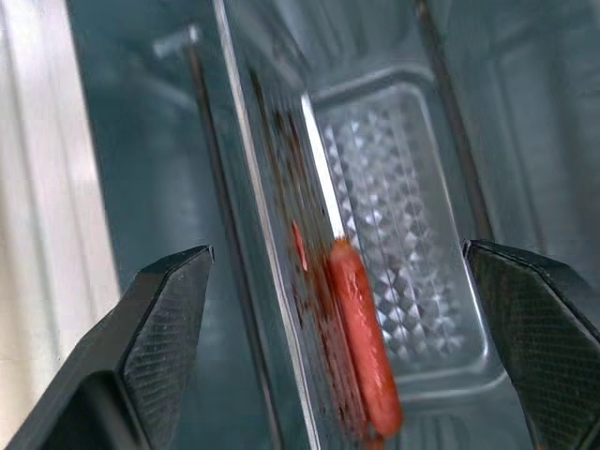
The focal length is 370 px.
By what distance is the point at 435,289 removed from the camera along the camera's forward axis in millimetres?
324

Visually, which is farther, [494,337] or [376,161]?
[376,161]

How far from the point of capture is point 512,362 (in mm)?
79

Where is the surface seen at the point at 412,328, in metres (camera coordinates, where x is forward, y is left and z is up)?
(0.328, -0.104, -0.092)

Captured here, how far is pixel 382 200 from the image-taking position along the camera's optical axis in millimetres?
341

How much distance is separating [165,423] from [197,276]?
0.109 ft

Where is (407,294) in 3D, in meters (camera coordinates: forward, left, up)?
(0.330, -0.100, -0.063)

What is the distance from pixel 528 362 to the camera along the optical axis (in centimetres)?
7.3

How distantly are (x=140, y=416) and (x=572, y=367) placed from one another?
0.074 m

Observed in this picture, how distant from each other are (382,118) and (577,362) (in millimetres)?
306

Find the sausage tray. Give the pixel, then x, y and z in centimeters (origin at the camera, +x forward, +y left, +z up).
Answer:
(413, 245), at (33.1, -10.6, -1.8)

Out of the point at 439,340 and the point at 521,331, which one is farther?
the point at 439,340

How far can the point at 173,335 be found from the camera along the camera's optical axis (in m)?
0.074

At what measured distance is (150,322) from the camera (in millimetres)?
66

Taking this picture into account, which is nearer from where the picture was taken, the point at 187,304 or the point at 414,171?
the point at 187,304

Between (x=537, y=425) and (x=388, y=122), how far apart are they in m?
0.300

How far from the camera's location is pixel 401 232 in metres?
0.335

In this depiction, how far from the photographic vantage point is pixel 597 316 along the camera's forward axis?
62mm
